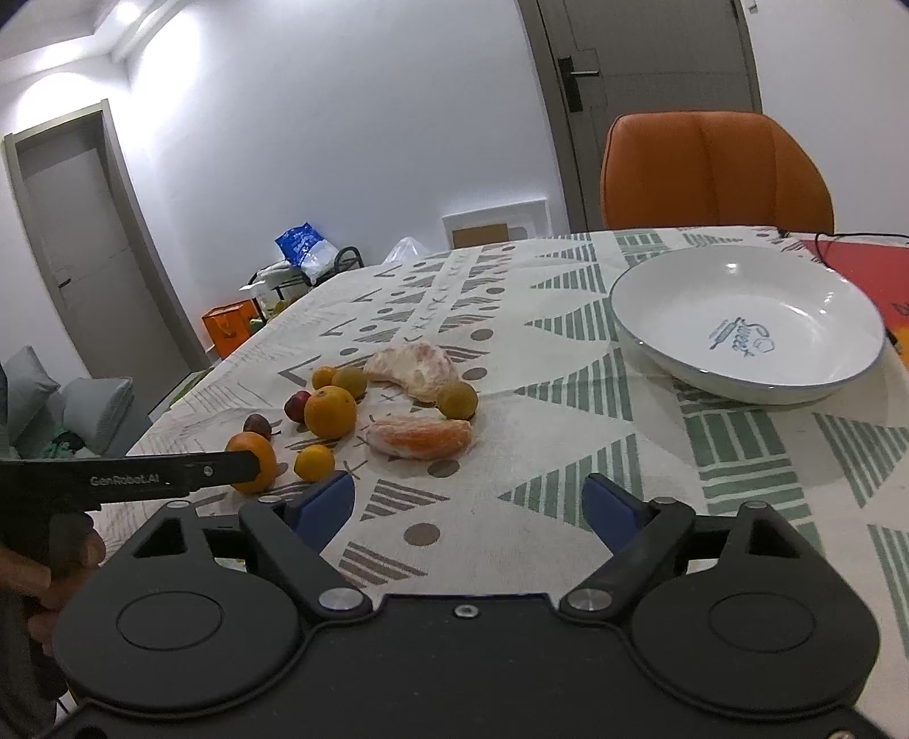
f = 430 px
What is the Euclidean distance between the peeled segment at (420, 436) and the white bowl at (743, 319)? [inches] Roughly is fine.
Roughly 10 inches.
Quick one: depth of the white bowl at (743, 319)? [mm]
Estimated at 277 millimetres.
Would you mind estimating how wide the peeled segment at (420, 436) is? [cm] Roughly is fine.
Maybe 3 centimetres.
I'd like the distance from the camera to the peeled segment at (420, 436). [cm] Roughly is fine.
25 centimetres from the camera.
